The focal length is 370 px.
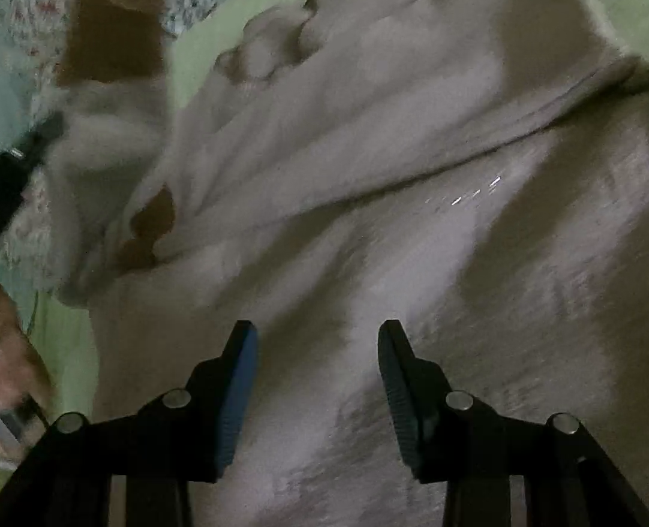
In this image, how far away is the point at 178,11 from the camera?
457 millimetres

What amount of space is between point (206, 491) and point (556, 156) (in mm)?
232

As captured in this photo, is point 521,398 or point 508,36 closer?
point 521,398

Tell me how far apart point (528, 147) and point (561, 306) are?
71mm

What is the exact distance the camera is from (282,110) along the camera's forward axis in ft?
0.86

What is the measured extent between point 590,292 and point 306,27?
0.920 ft

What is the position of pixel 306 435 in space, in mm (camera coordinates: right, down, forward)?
(-8, 79, 158)

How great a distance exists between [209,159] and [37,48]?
604 millimetres

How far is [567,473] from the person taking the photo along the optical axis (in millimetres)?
52

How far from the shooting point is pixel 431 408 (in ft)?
0.26

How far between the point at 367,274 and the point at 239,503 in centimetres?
13.1

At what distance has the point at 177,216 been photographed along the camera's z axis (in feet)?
1.04

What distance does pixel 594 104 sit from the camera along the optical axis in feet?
0.40

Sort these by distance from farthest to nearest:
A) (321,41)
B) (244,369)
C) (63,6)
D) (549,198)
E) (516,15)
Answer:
1. (63,6)
2. (321,41)
3. (516,15)
4. (549,198)
5. (244,369)

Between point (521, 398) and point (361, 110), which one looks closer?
point (521, 398)

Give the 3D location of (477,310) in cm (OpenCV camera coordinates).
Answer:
(6.0, 1.9, 13.8)

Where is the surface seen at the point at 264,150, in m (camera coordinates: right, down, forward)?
(-0.044, -0.083, 0.263)

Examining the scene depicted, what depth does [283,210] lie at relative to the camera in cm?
21.4

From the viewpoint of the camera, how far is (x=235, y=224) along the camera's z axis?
23.5cm

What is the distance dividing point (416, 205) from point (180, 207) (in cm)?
23.1

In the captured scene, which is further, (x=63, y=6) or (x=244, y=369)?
(x=63, y=6)

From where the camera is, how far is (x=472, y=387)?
0.13 meters

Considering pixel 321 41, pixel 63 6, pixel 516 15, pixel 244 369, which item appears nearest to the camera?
pixel 244 369
